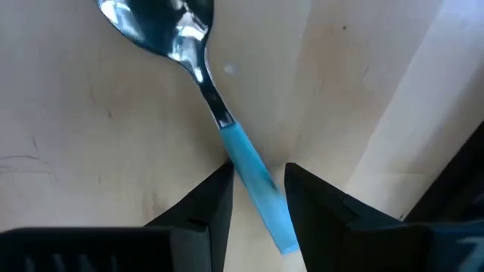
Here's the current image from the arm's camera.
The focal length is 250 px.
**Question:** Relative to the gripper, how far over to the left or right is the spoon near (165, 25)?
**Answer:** I'd say 3.3 centimeters to the left.

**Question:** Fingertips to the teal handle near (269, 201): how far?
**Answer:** approx 1.1 centimeters

